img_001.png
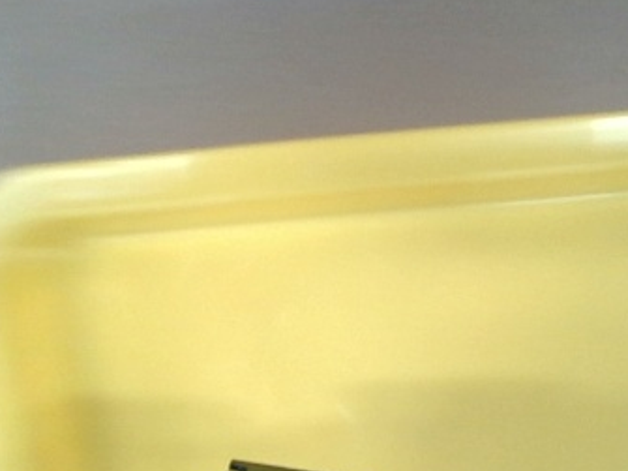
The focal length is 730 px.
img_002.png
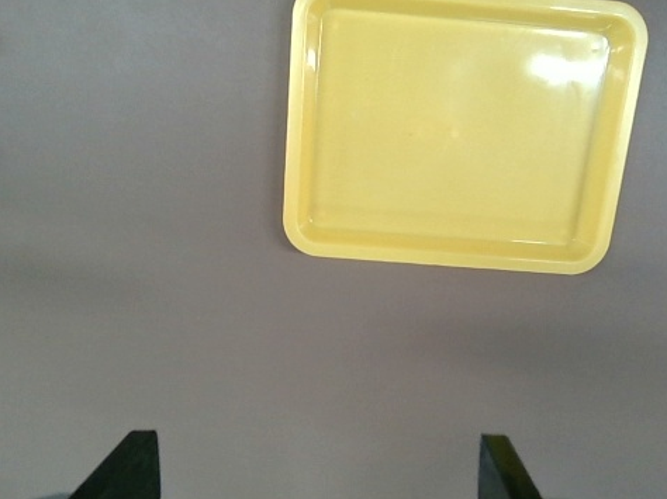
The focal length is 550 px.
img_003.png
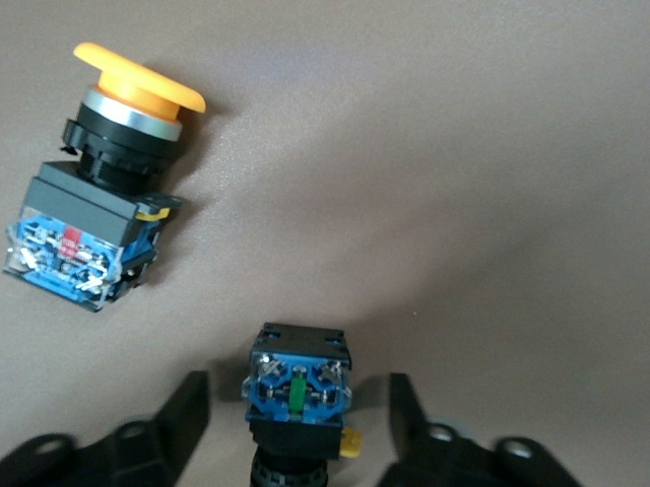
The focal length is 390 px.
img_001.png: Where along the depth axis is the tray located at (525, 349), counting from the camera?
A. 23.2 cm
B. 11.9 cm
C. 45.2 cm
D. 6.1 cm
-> A
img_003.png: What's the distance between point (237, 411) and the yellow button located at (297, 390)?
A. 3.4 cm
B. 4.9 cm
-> B
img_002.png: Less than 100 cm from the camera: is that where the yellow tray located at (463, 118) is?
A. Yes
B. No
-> A
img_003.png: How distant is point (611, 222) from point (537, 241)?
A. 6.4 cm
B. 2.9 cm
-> B
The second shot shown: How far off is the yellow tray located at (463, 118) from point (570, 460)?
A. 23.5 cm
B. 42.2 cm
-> B
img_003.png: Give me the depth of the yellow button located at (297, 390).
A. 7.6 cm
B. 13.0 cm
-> B
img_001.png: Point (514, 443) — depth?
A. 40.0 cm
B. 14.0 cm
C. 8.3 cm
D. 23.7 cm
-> D
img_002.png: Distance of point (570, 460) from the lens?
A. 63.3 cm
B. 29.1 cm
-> A
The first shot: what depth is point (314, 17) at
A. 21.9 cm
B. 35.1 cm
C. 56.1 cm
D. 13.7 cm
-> A
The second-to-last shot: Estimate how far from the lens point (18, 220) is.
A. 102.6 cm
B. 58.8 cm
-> B
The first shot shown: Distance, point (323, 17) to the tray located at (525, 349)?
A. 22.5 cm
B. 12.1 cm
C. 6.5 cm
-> B
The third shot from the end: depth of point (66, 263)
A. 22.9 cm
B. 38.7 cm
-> A
